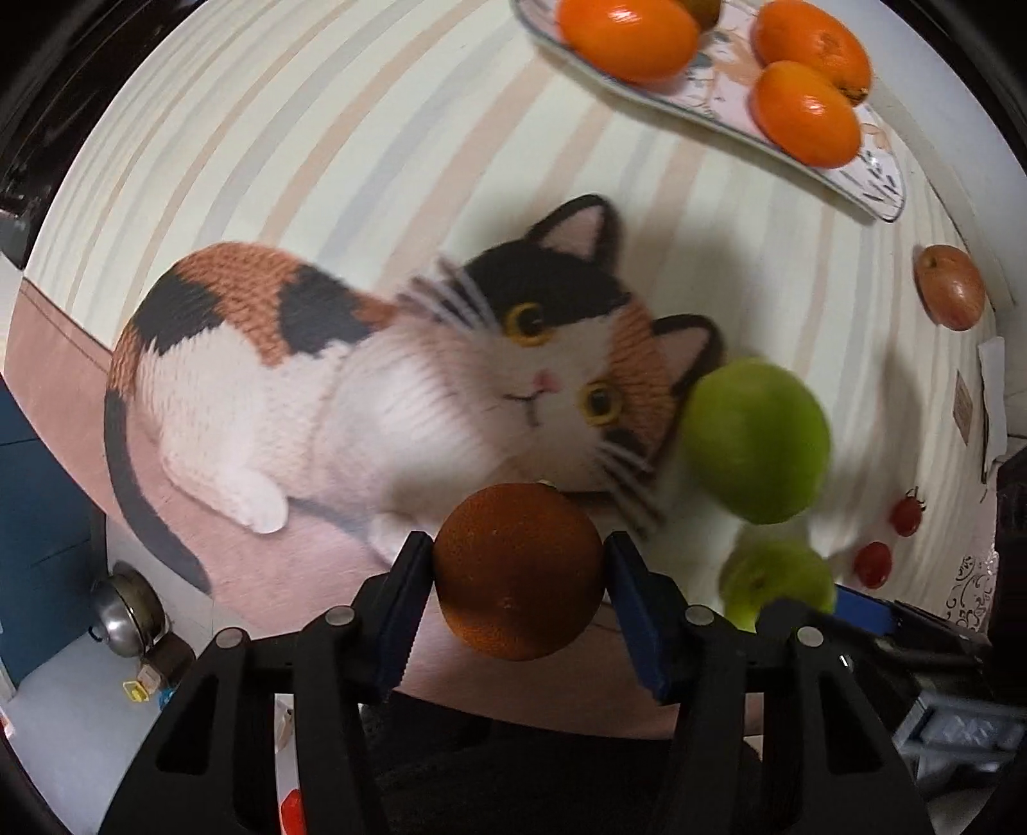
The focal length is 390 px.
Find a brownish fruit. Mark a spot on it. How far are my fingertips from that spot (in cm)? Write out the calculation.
Where the fingertips would meet: at (515, 537), depth ~ 13.1 cm
Brownish fruit: at (518, 555), depth ~ 9.4 cm
Ahead = object depth - fingertip depth = 9.4 - 13.1 = -3.7 cm
Right of the fingertips ~ 0.1 cm
Down from the fingertips ~ -0.5 cm
Total distance = sqrt(ahead**2 + right**2 + down**2) = sqrt((-3.7)**2 + 0.1**2 + (-0.5)**2) = 3.7 cm
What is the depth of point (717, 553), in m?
0.156
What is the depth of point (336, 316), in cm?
13.1
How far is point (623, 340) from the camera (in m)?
0.143
